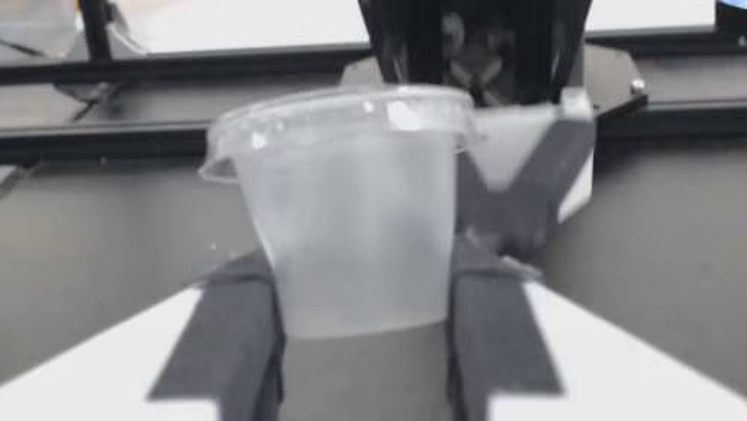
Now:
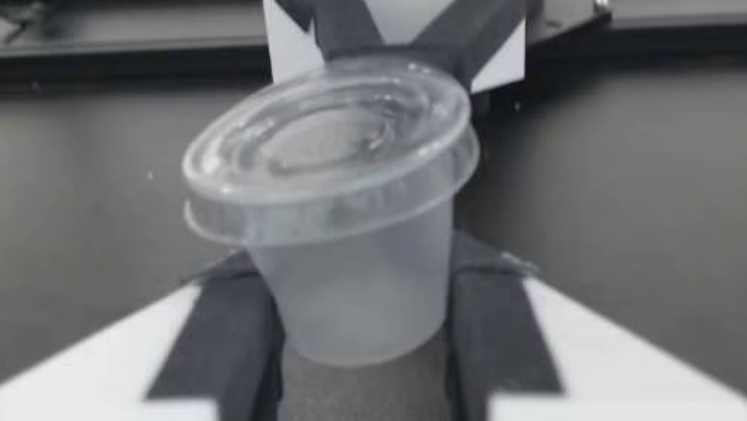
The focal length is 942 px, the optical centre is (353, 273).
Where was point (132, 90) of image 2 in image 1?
[192, 166]
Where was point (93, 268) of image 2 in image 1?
hidden
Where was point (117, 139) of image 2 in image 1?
[179, 211]
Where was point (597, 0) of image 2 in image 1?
[633, 84]
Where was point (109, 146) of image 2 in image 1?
[172, 218]
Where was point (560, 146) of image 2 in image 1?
[597, 222]
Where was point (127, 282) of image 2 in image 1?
hidden
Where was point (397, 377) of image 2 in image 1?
out of view
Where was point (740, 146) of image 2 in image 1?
out of view
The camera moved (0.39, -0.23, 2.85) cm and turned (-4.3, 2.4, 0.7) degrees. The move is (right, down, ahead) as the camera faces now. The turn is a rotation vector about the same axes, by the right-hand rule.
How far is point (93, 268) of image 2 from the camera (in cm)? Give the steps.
Match in image 1: hidden, so can't triangulate
Depth by eye ≈ 41.7 cm
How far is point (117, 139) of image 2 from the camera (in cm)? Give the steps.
Match in image 1: (179, 211)
Lens distortion: small
With the camera's turn undone = (179, 211) rotated by (4.3, -2.4, -0.7) degrees = (135, 141)
Parallax in x = 135 − 117 = 18 px
Pixels from centre = 135 − 353 = -218 px
Depth = (focal length × move right − pixels from centre × move ahead) / parallax = (942 × 0.39 − (-218) × 2.85) / 18 = (367.38 − (-621.3)) / 18 = 988.68 / 18 = 54.9 cm
